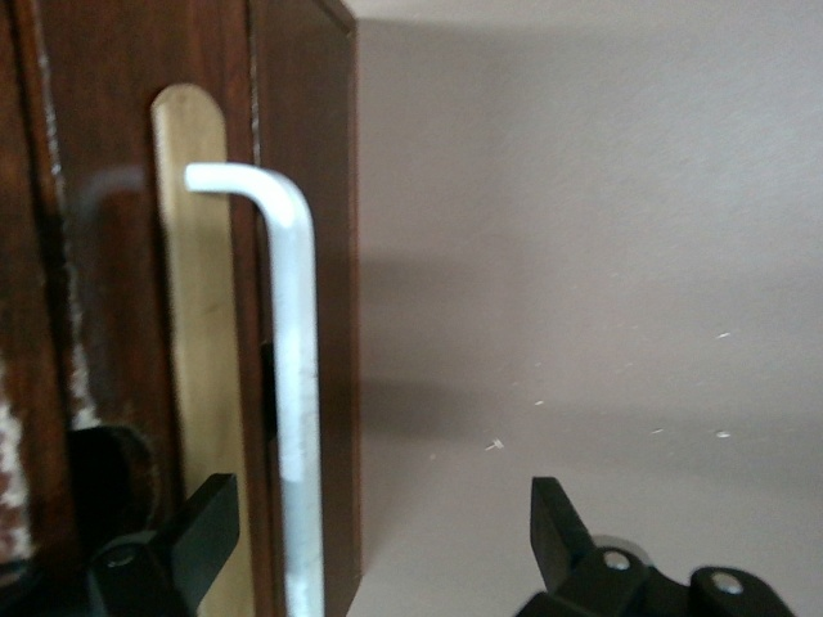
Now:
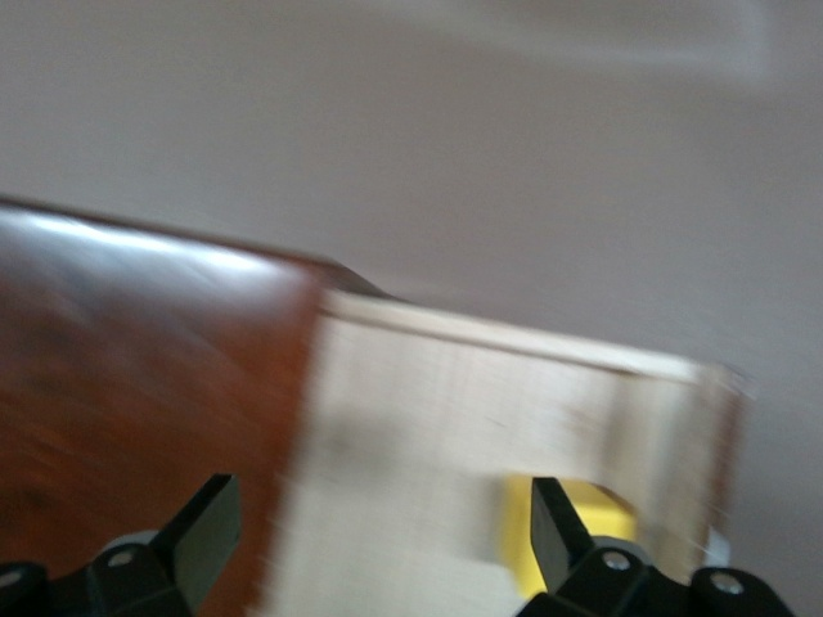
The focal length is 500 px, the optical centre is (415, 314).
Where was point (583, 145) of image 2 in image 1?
out of view
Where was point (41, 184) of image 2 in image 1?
out of view
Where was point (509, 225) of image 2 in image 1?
out of view
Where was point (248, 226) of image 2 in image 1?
out of view
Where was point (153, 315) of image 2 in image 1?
out of view
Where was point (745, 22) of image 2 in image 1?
out of view
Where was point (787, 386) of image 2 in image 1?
out of view
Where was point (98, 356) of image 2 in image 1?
out of view
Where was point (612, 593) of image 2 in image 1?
on the gripper
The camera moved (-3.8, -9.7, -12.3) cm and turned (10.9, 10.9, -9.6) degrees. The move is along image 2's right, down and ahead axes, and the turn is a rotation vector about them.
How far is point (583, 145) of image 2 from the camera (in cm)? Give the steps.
Match in image 1: out of view, so can't triangulate
Depth ≈ 40.4 cm
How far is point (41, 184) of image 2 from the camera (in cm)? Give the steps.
Match in image 1: out of view, so can't triangulate
Depth ≈ 41.8 cm
